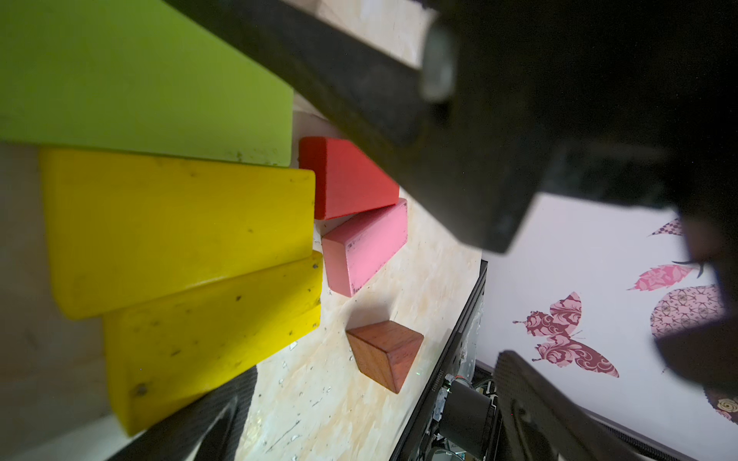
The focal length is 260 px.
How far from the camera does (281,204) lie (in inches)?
3.17

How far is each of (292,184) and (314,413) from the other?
0.403 feet

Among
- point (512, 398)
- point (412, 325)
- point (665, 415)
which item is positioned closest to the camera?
point (512, 398)

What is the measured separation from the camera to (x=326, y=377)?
0.470 ft

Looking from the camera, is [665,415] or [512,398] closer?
[512,398]

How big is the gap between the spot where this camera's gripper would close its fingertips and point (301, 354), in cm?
4.5

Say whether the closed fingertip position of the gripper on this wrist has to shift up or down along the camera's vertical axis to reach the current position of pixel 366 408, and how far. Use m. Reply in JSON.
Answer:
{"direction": "down", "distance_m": 0.082}

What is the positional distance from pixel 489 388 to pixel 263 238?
0.720 meters

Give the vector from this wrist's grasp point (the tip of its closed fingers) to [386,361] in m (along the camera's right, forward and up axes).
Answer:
(0.008, 0.051, -0.024)

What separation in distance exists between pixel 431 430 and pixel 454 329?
14.3 centimetres

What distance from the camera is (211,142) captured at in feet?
0.202

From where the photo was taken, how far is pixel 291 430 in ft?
0.413

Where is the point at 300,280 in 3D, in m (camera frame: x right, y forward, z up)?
(-0.025, 0.091, -0.020)

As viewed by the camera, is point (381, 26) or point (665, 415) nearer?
point (381, 26)

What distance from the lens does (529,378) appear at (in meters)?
0.078

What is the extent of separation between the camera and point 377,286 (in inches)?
6.99

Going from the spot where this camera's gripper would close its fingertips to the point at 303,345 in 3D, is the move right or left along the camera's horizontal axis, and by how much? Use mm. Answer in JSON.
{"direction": "left", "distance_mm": 33}

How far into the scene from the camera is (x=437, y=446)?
0.305 metres

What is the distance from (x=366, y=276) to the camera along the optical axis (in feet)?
0.440

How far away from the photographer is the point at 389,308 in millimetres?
200

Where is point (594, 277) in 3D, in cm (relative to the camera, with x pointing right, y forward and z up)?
(42.6, 49.4, -10.3)

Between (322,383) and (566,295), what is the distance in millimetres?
578

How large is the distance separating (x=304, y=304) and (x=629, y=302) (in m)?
0.639

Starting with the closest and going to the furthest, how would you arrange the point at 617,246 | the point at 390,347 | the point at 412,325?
the point at 390,347 → the point at 412,325 → the point at 617,246

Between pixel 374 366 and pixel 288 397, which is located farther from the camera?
pixel 374 366

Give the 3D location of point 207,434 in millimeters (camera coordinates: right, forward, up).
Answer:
(-47, 74, -58)

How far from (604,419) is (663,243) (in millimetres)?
389
